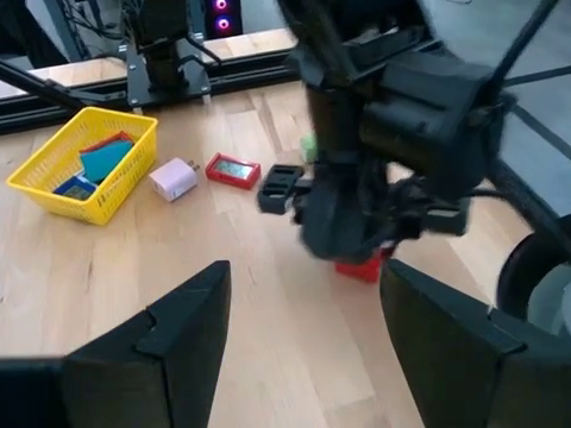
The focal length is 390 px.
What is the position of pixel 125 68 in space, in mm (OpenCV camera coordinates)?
(-285, -260, 675)

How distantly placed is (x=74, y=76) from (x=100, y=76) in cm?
4.8

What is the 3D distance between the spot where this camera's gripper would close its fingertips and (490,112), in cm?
15.7

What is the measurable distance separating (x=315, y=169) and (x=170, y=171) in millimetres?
230

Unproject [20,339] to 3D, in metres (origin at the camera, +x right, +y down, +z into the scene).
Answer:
(-0.252, 0.119, 0.357)

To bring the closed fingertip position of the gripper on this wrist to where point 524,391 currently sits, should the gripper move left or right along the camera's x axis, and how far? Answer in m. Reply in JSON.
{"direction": "right", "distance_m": 0.026}

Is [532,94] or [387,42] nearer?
[387,42]

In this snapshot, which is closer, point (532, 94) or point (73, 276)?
point (73, 276)

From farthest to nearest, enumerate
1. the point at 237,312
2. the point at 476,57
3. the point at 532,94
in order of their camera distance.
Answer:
1. the point at 476,57
2. the point at 532,94
3. the point at 237,312

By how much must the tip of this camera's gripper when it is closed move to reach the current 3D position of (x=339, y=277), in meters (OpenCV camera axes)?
(0.048, 0.047, 0.288)

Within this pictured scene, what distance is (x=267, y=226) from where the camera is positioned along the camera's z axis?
0.443 meters

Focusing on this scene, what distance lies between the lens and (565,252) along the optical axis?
0.808 feet

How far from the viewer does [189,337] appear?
0.070 meters

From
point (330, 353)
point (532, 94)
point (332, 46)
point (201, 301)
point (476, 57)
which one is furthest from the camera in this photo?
point (476, 57)

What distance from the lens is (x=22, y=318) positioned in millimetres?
371

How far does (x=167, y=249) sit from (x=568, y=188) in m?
1.778

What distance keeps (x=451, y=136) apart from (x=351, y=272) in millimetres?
218

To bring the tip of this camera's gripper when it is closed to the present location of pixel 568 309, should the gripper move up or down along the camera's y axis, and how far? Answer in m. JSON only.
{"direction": "down", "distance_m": 0.040}

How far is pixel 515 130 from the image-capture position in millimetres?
1877

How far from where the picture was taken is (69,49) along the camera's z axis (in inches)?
64.58

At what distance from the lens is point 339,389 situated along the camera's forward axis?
329 millimetres

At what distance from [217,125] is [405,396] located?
42.1cm

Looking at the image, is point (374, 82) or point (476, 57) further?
point (476, 57)

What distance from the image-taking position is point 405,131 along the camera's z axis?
0.698 ft

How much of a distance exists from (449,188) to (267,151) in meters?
0.335

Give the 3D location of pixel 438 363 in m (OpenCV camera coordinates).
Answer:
(0.030, 0.030, 0.077)

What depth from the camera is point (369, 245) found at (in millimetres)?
273
